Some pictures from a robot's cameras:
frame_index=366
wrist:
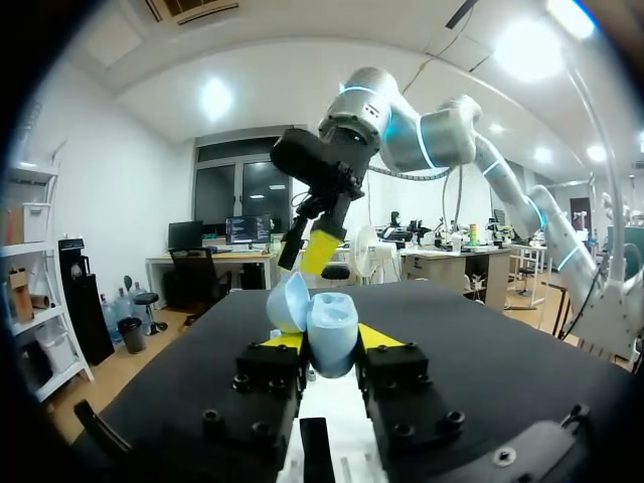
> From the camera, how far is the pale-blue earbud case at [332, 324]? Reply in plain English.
Its depth is about 0.09 m.
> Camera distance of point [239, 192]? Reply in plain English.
Estimated at 2.74 m.
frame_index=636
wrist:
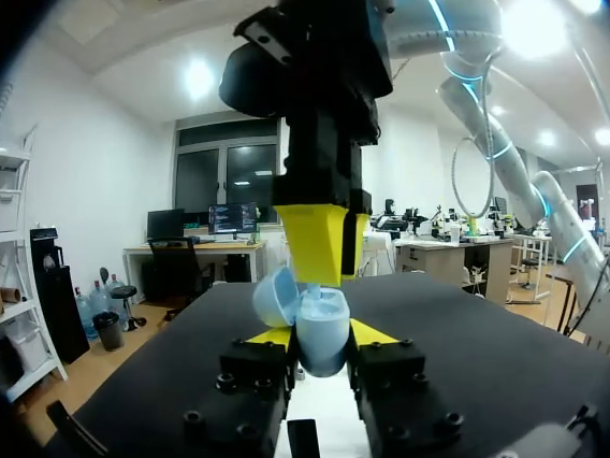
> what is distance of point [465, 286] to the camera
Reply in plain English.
1.46 m from the camera.
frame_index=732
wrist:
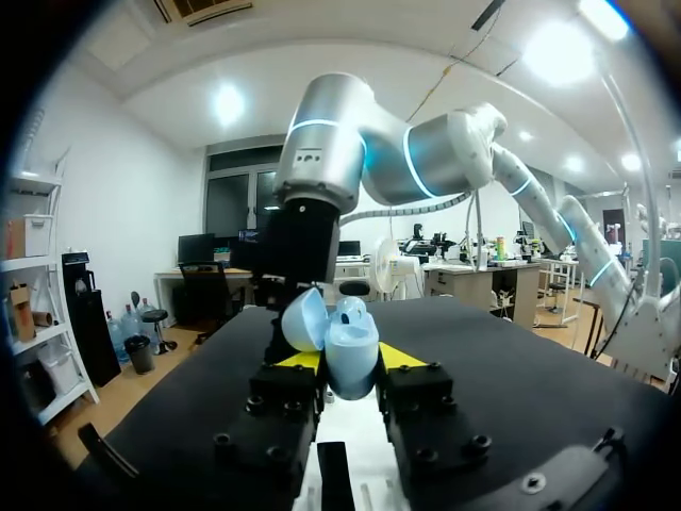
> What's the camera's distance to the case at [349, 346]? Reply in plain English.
Estimated at 0.09 m.
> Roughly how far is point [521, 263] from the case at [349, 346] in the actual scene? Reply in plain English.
Around 2.03 m, point to point.
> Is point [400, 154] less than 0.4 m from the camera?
Yes.
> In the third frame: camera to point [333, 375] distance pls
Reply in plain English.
About 0.10 m.
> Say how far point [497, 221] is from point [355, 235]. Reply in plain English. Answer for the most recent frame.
Approximately 2.12 m.
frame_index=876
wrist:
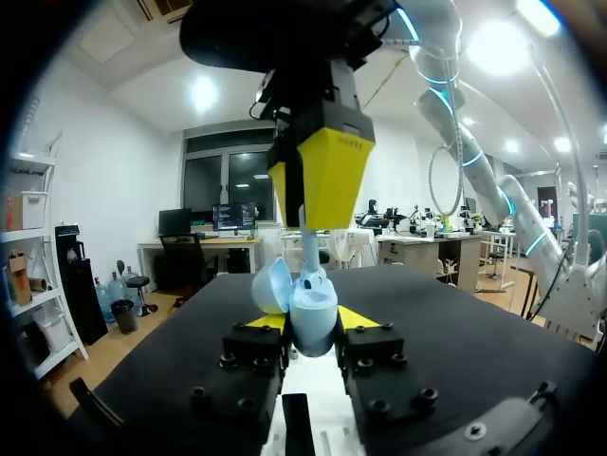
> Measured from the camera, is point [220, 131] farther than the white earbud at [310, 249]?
Yes.
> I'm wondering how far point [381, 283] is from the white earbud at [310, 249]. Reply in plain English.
I'd say 0.49 m.
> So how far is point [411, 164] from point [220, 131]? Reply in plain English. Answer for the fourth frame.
~2.98 m
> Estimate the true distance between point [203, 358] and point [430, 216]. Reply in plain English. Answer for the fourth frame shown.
My estimate is 2.65 m.
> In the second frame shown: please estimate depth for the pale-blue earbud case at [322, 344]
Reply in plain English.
It's about 0.09 m away.
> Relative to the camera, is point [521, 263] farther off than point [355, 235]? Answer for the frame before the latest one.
No.
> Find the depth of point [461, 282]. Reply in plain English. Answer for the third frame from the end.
Its depth is about 1.41 m.
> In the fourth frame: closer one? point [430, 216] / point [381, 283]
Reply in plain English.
It's point [381, 283].
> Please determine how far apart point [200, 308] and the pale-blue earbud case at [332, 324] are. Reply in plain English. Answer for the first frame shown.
About 2.64 m, straight-line.
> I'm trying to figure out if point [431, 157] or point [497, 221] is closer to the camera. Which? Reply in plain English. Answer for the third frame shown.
Point [431, 157], by the look of it.
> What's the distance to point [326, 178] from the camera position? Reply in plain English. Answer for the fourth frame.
0.07 m from the camera.
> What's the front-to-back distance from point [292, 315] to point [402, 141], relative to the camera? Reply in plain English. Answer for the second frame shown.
2.46 m.
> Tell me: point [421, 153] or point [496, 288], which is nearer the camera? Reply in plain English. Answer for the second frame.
Should be point [496, 288].
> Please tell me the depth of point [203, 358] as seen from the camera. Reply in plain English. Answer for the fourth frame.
Close to 0.20 m.
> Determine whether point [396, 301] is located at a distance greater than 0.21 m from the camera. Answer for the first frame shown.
Yes.
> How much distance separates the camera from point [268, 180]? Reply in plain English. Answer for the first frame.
Point [268, 180] sits about 2.78 m away.
